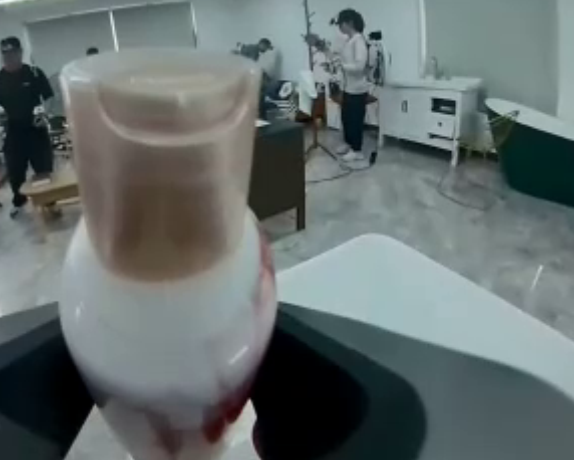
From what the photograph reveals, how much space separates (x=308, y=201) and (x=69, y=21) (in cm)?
519.2

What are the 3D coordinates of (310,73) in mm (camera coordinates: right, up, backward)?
(309, 1560, -2913)

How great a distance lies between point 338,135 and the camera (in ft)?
14.112

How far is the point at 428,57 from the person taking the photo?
3379 mm

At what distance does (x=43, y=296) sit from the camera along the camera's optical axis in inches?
60.06

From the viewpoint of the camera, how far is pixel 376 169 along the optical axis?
3235mm

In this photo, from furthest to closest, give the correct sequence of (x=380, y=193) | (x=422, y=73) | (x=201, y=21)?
(x=201, y=21) → (x=422, y=73) → (x=380, y=193)

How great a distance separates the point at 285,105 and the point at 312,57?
2.028 m

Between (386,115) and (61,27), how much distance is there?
5.522 m

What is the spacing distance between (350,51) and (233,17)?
3728 mm

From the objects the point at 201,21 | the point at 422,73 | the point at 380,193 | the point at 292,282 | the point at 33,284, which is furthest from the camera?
the point at 201,21

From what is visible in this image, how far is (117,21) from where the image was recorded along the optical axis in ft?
13.062

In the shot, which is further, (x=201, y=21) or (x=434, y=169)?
(x=201, y=21)

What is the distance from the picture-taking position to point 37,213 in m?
2.362

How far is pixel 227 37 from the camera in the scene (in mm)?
5212

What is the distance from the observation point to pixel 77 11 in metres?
3.454

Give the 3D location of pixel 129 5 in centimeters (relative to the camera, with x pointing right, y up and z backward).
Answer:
(-263.0, 400.0, -391.5)

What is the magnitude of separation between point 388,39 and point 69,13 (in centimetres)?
525.3

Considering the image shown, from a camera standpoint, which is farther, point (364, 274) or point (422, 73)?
point (422, 73)

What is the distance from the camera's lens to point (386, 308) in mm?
1035

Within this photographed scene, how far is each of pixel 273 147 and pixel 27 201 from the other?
2.752 meters

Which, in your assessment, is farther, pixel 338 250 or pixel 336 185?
pixel 336 185

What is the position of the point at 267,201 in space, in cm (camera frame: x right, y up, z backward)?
(-11.9, 17.8, -200.0)
